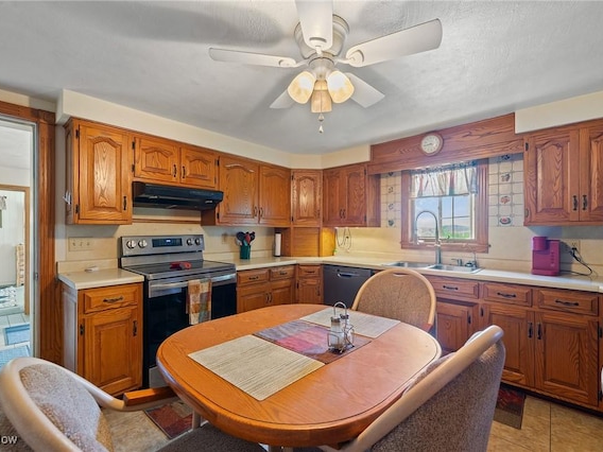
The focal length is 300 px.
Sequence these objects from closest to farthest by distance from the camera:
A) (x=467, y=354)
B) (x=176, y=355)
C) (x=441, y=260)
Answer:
(x=467, y=354) < (x=176, y=355) < (x=441, y=260)

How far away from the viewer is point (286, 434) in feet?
2.45

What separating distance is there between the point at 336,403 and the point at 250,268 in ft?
7.51

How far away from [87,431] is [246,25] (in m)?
1.66

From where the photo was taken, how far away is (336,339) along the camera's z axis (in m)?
1.21

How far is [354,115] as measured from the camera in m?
2.60

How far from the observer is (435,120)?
8.95 feet

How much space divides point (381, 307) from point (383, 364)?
81 centimetres

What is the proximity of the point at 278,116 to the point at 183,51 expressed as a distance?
105 centimetres

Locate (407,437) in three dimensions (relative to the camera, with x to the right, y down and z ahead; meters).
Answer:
(0.26, 0.52, 0.73)

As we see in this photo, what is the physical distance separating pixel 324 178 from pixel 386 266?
5.01 feet

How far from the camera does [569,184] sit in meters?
2.28

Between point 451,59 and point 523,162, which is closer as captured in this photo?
point 451,59

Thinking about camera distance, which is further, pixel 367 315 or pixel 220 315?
pixel 220 315

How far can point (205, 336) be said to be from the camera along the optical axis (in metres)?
1.35

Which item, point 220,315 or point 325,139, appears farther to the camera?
point 325,139

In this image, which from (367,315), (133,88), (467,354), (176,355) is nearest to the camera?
(467,354)

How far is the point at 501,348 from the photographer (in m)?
0.80

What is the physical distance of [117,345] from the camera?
2139 mm

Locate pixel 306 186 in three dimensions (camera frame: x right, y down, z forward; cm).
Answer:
(6, -53, 394)

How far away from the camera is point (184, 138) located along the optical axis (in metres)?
2.84

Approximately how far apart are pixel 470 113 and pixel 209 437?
9.52 feet

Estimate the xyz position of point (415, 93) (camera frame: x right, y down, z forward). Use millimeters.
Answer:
(837, -972, 2180)
